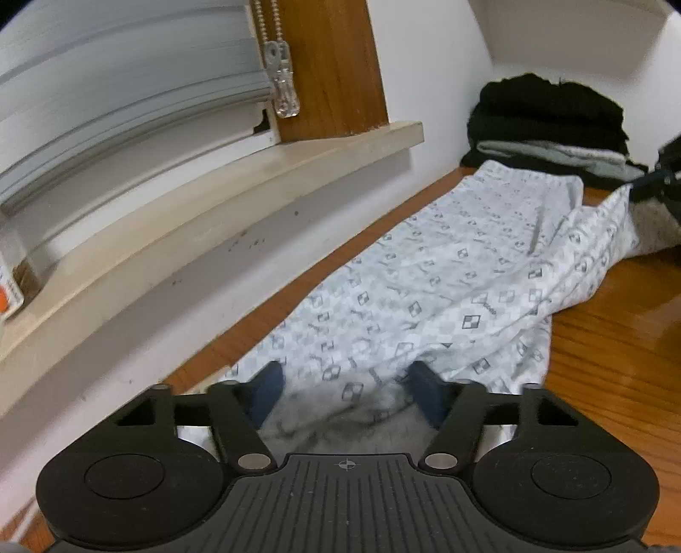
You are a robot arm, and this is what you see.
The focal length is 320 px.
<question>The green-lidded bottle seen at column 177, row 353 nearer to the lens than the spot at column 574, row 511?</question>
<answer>not in this picture</answer>
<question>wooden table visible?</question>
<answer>yes</answer>
